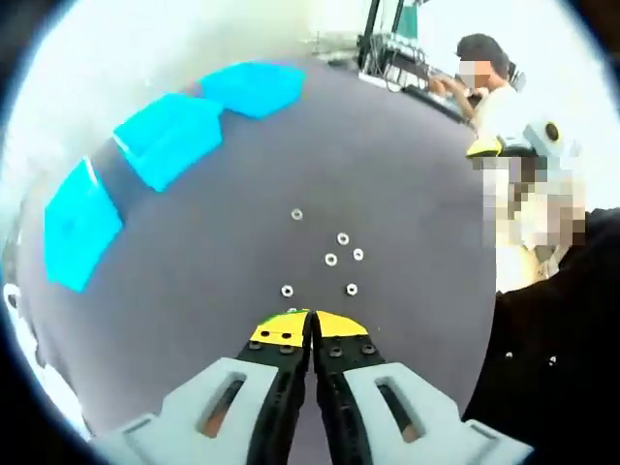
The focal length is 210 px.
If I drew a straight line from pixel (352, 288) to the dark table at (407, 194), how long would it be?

0.137 meters

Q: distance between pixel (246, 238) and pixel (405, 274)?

0.145 meters

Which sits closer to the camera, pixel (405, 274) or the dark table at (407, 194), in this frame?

pixel (405, 274)

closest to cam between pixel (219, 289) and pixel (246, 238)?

pixel (219, 289)

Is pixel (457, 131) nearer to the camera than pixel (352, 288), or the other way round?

pixel (352, 288)

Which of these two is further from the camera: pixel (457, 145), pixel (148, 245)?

pixel (457, 145)

